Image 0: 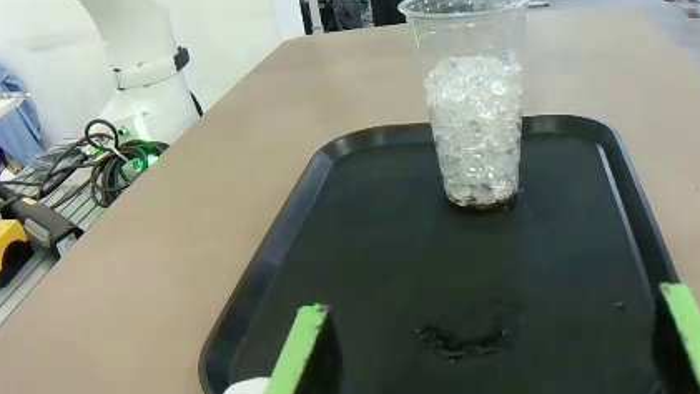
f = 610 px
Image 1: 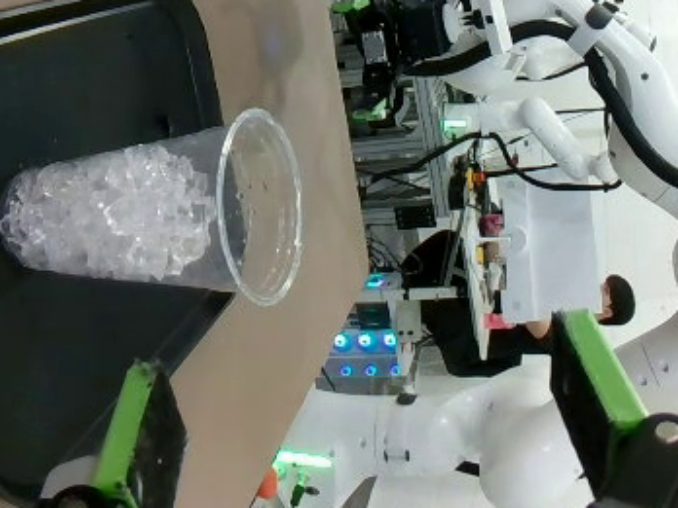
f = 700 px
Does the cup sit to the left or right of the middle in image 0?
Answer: right
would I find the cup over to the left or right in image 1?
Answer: left
